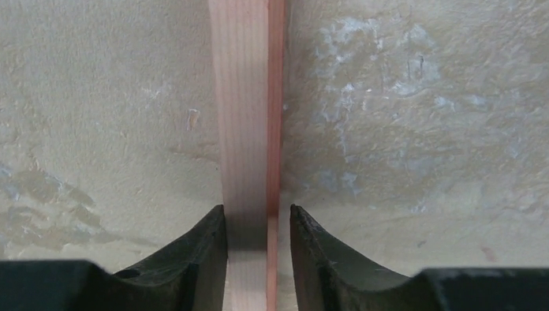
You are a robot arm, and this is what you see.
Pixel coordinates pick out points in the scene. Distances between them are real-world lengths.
The point at 356,134 and the point at 312,192 sit about 3 centimeters from each other.
The estimated depth of the point at 379,6 from the camera is 11 centimeters.
The depth of the point at 312,192 is 15 centimeters.
From where the picture was taken, the point at 356,134 is about 14 centimeters away.
The distance separating the point at 174,20 and the point at 379,6 is roughly 7 centimeters.
The range from the camera to the point at 524,125 is 13 centimeters.
